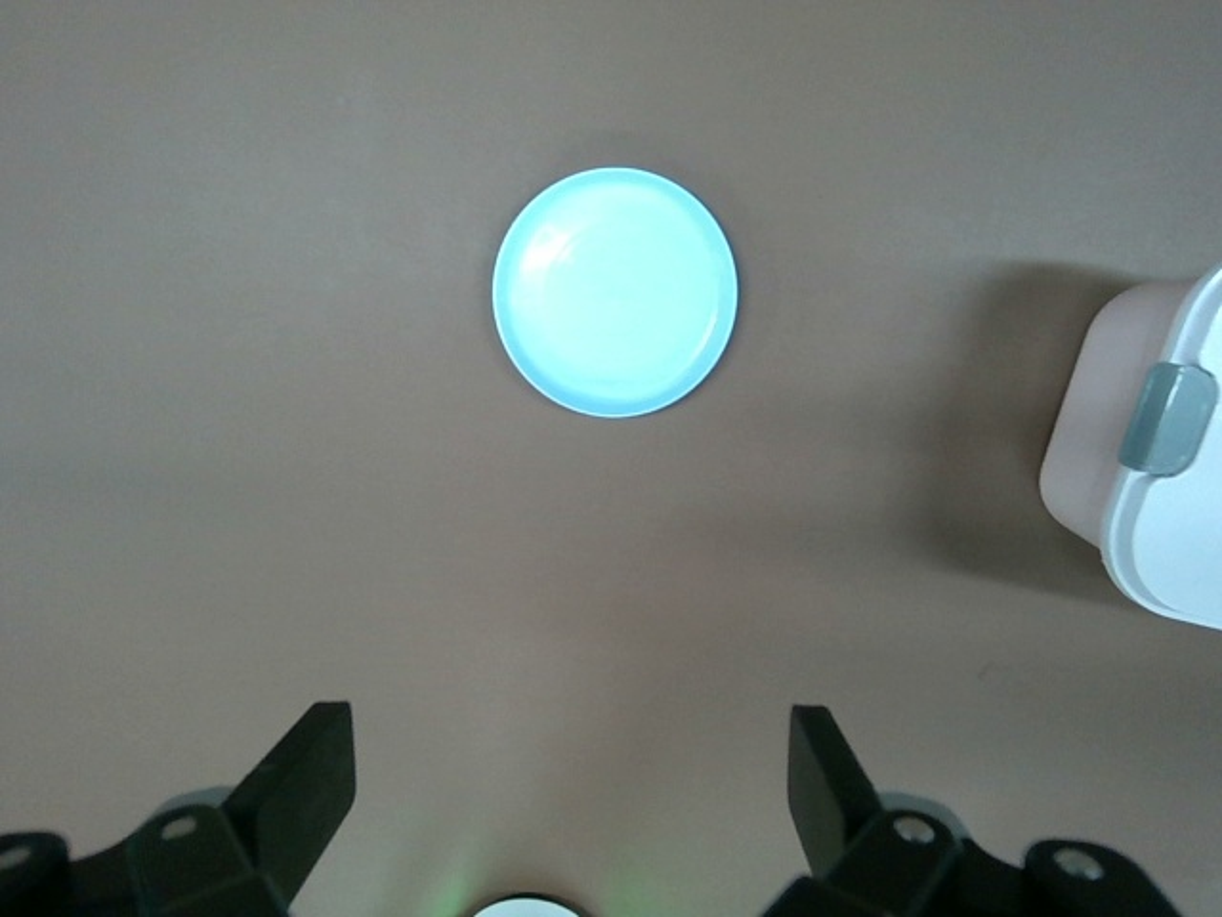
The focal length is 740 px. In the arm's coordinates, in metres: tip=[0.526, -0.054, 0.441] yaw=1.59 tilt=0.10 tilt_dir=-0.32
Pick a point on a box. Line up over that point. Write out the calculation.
Box: pixel (1165, 469)
Going straight down, the gripper lands at: (621, 445)
Offset right in the image ≈ 0.327 m
Offset up in the image ≈ 0.004 m
Image right, in the arm's axes = (cos(yaw), sin(yaw)) = (cos(1.59), sin(1.59)) = (-0.019, 1.000)
Image up, in the arm's axes = (-sin(yaw), cos(yaw)) = (-1.000, -0.019)
Move = offset right * image right + offset up * image up = 0.327 * (-0.019, 1.000) + 0.004 * (-1.000, -0.019) = (-0.010, 0.327) m
New position = tip + move = (0.526, -0.054) + (-0.010, 0.327) = (0.516, 0.273) m
Distance to move = sqrt((-0.010)^2 + 0.327^2) = 0.327 m
Already lined up (within 0.02 m)? 0.327 >= 0.02, so no
